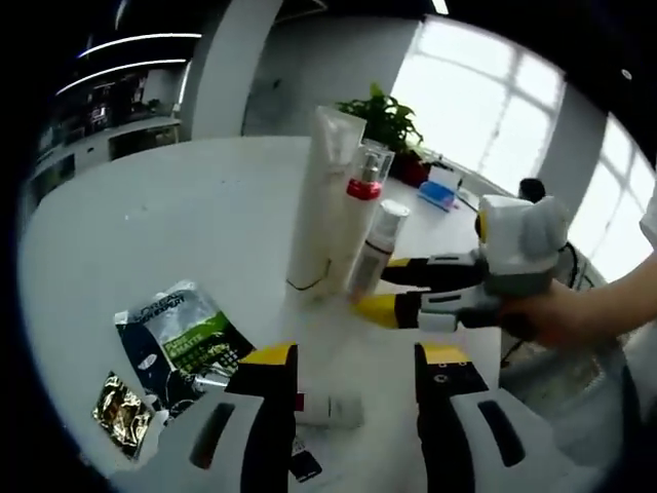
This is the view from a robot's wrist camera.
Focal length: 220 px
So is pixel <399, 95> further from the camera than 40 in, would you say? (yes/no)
yes
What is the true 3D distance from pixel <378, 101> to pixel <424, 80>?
60.8 in
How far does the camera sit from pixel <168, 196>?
11.8 in
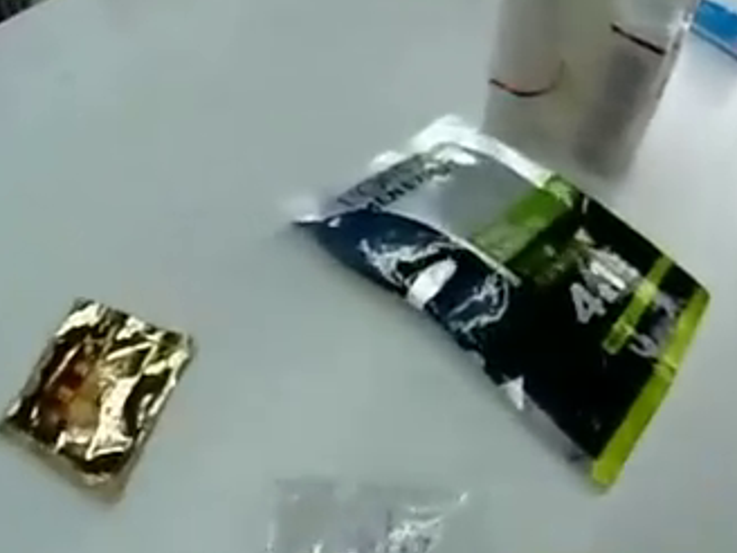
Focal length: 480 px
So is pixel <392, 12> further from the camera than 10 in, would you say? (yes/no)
yes
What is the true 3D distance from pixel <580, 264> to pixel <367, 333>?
3.7 in
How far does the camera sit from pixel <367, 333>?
6.3 in
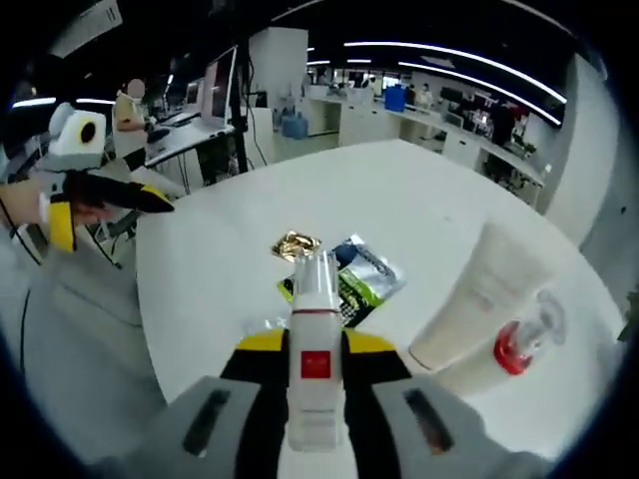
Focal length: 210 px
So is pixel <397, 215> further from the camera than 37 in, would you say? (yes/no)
no
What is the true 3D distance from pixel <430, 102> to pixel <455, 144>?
131.3 in
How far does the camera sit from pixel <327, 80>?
166.0 in
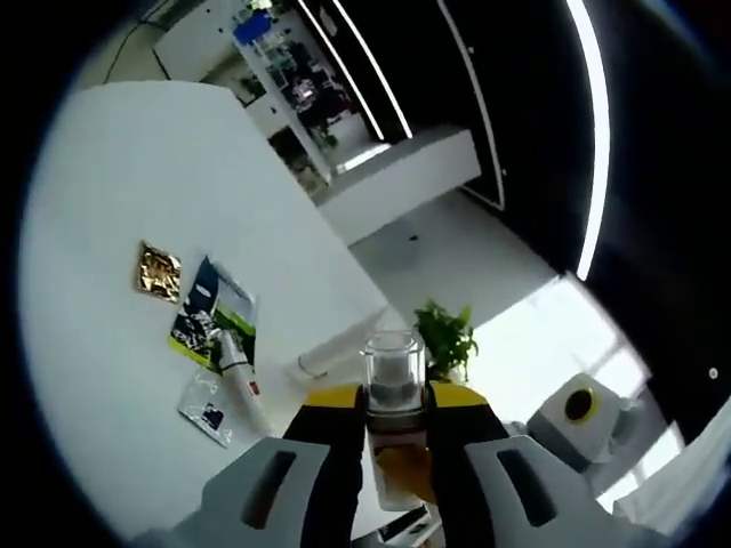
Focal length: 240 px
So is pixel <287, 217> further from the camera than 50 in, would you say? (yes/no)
no
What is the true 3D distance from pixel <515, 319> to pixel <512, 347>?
12.6 in
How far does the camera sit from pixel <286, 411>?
10.4 in
